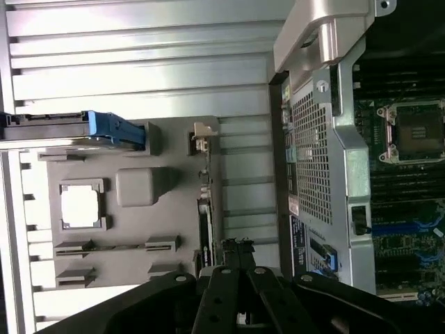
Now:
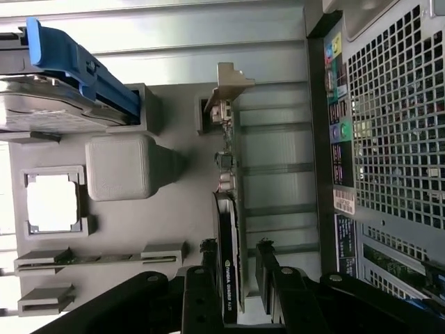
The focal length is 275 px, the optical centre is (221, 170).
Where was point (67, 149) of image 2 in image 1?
[90, 166]
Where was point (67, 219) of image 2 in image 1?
[91, 218]
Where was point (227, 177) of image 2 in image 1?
[205, 189]
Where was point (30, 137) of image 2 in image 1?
[66, 159]
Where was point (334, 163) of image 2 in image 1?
[288, 177]
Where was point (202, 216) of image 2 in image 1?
[191, 216]
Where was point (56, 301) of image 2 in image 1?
[83, 278]
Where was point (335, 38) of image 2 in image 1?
[286, 87]
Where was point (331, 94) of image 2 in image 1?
[285, 126]
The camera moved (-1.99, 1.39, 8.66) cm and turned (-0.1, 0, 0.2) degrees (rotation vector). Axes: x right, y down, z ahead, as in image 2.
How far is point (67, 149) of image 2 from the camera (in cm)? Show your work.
Same point in image 1: (90, 166)
Lens distortion: small
With the camera's turn undone = (90, 166) rotated by (0.1, 0, -0.2) degrees = (90, 166)
Parallax in x = 90 - 67 = 23 px
Pixels from centre = 90 - 221 = -131 px
Depth = (focal length * move right - pixels from centre * move ahead) / parallax = (275 * (-1.99) - (-131) * 8.66) / 23 = (-547.25 - (-1134.46)) / 23 = 587.21 / 23 = 25.5 cm
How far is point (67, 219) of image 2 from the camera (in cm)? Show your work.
Same point in image 1: (91, 218)
Lens distortion: small
With the camera's turn undone = (91, 218) rotated by (0.1, 0, -0.2) degrees = (91, 218)
Parallax in x = 91 - 67 = 24 px
Pixels from centre = 91 - 221 = -130 px
Depth = (focal length * move right - pixels from centre * move ahead) / parallax = (275 * (-1.99) - (-130) * 8.66) / 24 = (-547.25 - (-1125.8)) / 24 = 578.55 / 24 = 24.1 cm
